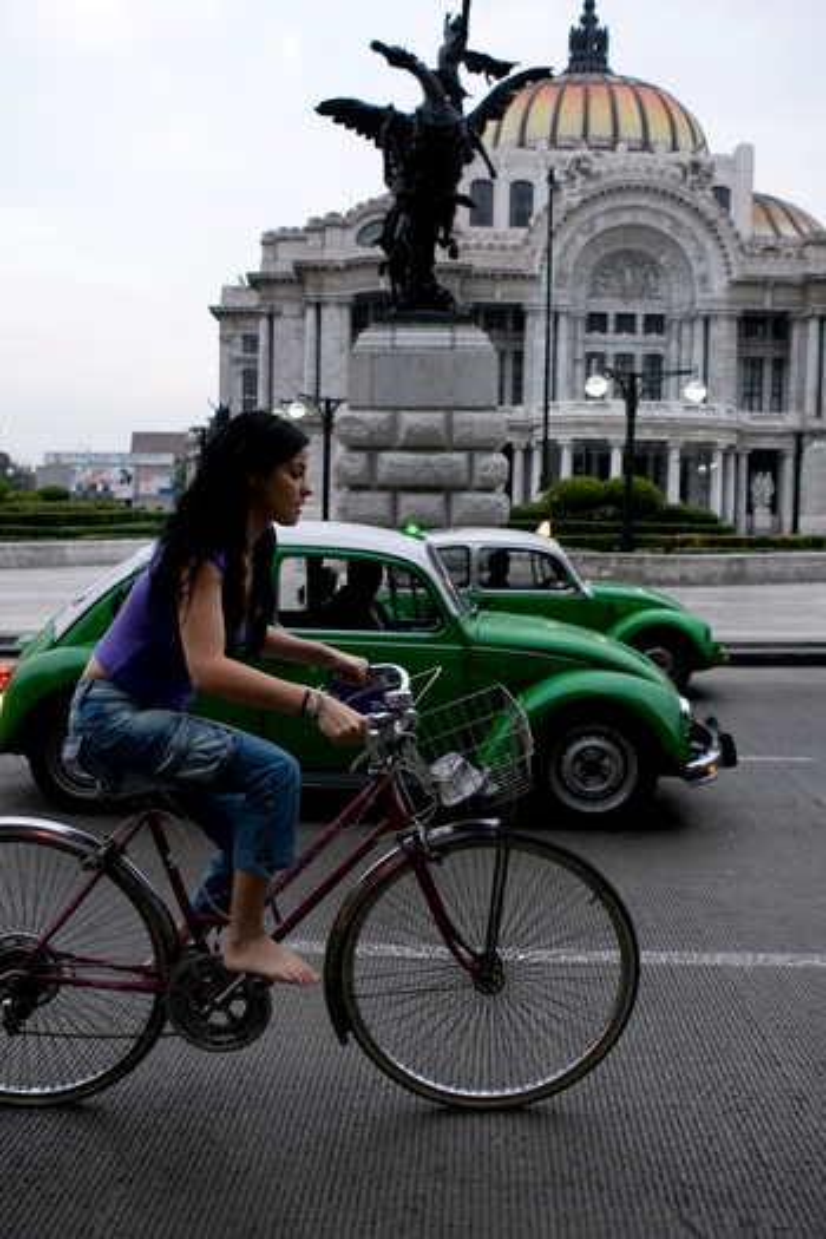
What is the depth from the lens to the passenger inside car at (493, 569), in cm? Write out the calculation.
Opposite edges: (497, 549), (497, 589)
Real span across the view ~ 31.5 cm
Span in pixels = 589 - 549 = 40 px
Focal length ~ 1460 px
Distance = focal length * real span / span in pixels = 1460 * 31.5 / 40 = 1149.8 cm
